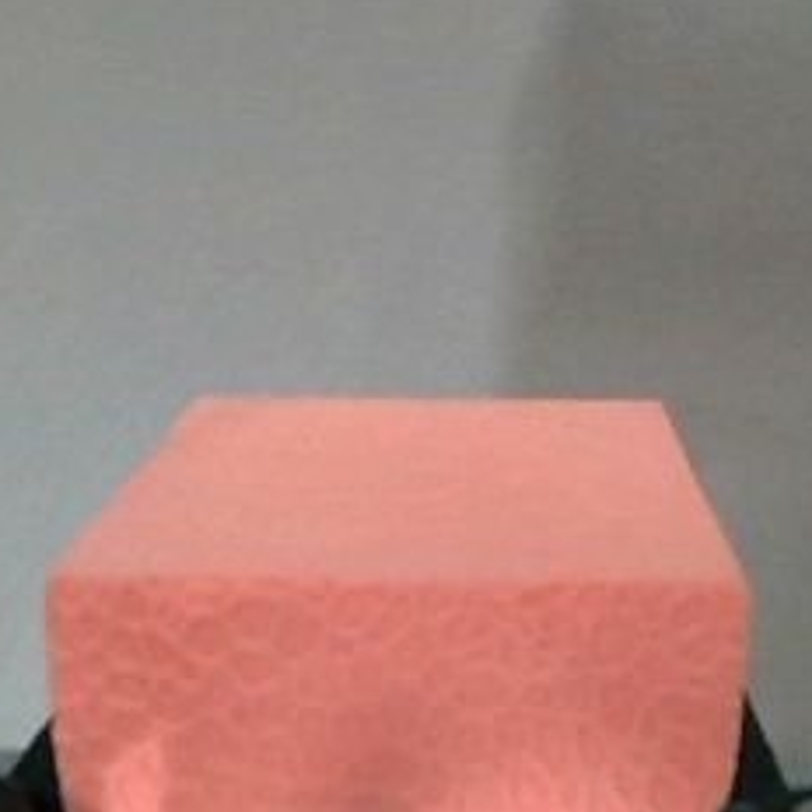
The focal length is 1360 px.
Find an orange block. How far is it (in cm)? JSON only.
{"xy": [397, 659], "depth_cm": 11.3}
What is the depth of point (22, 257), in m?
0.261
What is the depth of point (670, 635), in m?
0.114
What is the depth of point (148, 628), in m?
0.112
